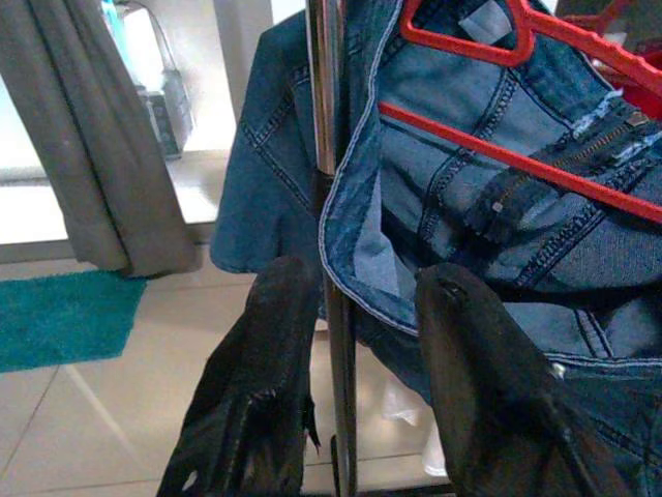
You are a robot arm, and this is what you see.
[request] If you measured straight from the spot at pixel (592, 291) to the spot at pixel (309, 328) with a ruler, what would you get in centimeters? Roughly is fine. Just the number.
[reply] 21
[request] Need to know how much deeper the spot at pixel (139, 255) is than the spot at pixel (22, 41). Answer in centimeters. Roughly is fine. Just the number.
[reply] 34
[request] distance camera the spot at pixel (538, 130)
Answer in centimeters. Roughly is fine. Just the number.
[reply] 24
[request] Distance from camera to the spot at pixel (44, 427) minus distance to the spot at pixel (309, 328): what is it in centimeters? Roughly is fine. Just the number.
[reply] 81
[request] Depth of the spot at pixel (592, 291) from the viewer in centimeters? Roughly is fine. Just the number.
[reply] 23
